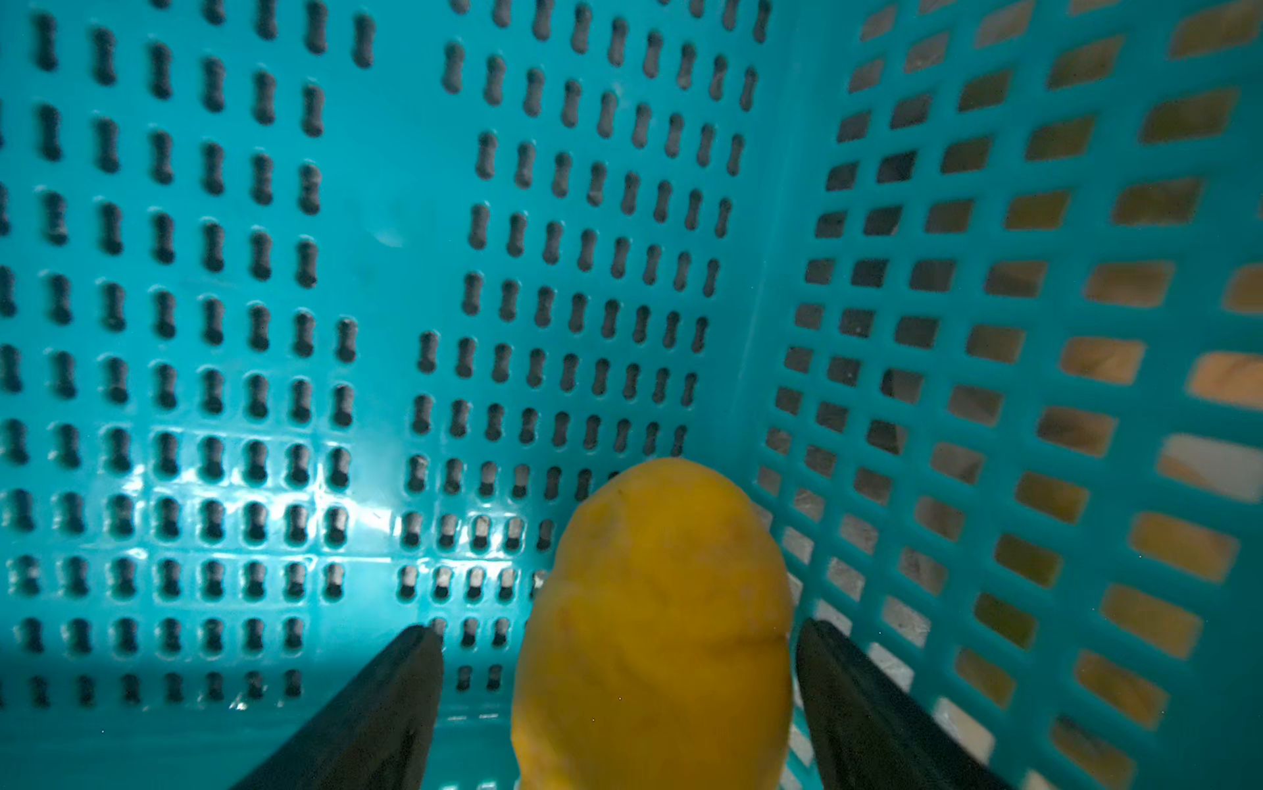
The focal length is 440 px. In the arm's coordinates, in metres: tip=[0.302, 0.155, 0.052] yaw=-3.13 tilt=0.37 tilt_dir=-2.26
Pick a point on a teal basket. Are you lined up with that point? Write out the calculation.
Teal basket: at (414, 261)
Where the gripper would land: (622, 644)
Gap right in the picture ≈ -0.042 m
Gap up in the picture ≈ 0.076 m
Picture right, in the arm's axes = (cos(yaw), sin(yaw)) = (cos(-3.13), sin(-3.13)) = (-1.000, -0.012)
Picture up, in the arm's axes = (-sin(yaw), cos(yaw)) = (0.012, -1.000)
Move = gap right × picture right + gap up × picture up = -0.042 × (-1.000, -0.012) + 0.076 × (0.012, -1.000) = (0.043, -0.075) m
Target = tip + move = (0.302, 0.155) + (0.043, -0.075) = (0.345, 0.080) m
Length of the move = √(0.043² + (-0.075)²) = 0.086 m
Lined up (within 0.02 m)? 0.086 ≥ 0.02, so no
